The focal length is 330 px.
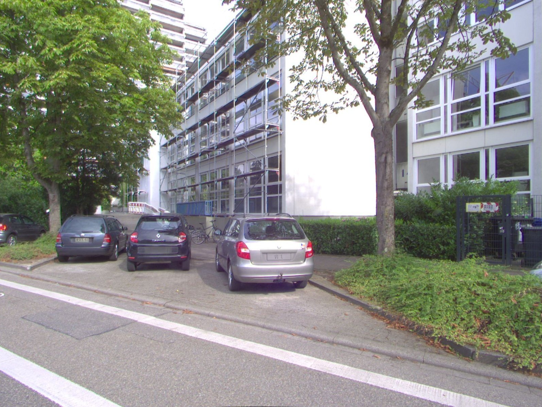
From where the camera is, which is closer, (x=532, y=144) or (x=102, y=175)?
(x=532, y=144)

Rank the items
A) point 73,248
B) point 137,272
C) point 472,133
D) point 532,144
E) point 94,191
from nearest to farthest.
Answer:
1. point 137,272
2. point 73,248
3. point 532,144
4. point 472,133
5. point 94,191

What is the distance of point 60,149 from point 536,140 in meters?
18.4

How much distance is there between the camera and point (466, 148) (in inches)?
617

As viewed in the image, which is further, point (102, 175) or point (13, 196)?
point (13, 196)

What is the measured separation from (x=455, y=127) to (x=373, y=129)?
11.9 meters

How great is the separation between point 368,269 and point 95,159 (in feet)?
66.8

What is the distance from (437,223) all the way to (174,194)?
971 inches

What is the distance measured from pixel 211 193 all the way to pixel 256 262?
19650 millimetres

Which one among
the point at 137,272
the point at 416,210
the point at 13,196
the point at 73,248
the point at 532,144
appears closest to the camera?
the point at 137,272

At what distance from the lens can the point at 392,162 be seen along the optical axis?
691cm

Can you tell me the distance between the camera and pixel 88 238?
9.75 m

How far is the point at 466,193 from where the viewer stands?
11.0m

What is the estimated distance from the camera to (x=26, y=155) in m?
13.2

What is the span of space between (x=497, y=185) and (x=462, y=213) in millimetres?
3099

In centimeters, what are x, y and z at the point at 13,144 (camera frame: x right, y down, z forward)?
(-1260, -274, 1573)

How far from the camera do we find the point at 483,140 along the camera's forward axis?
15047mm

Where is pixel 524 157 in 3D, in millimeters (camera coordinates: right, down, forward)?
(12997, -2281, 17757)

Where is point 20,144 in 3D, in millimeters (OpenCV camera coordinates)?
(-10038, -2265, 12923)

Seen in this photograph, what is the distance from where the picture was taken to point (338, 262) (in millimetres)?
10543

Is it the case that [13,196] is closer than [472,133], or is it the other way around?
[472,133]

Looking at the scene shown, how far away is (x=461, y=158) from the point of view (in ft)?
59.9

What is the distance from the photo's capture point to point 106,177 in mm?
19561
